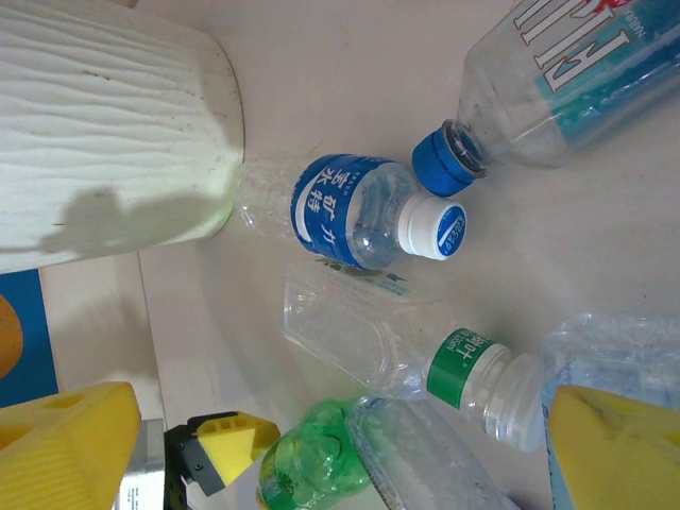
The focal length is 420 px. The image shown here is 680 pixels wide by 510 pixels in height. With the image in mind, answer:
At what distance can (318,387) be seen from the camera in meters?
0.35

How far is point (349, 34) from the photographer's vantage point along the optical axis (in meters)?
0.28

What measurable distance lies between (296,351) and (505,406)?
219 millimetres

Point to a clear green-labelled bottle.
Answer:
(425,356)

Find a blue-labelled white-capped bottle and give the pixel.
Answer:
(345, 213)

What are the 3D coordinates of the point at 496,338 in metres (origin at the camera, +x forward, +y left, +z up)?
(0.223, -0.085, -0.045)

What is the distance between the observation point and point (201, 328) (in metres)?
0.52

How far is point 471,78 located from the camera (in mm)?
162

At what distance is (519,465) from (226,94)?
0.36 metres

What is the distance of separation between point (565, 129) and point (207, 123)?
0.960 ft

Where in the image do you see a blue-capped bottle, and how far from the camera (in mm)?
(554, 74), 139 mm

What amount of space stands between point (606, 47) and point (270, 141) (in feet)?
0.89

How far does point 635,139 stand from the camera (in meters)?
0.17

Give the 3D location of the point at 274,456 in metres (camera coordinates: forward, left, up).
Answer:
(0.285, 0.043, -0.138)

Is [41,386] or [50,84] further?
[41,386]

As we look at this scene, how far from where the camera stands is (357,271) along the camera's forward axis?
9.68 inches

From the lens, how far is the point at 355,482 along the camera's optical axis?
10.17 inches

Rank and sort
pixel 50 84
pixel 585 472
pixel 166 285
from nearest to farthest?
pixel 585 472 → pixel 50 84 → pixel 166 285

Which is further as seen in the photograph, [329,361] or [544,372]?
[329,361]

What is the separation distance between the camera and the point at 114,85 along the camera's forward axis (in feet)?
0.99
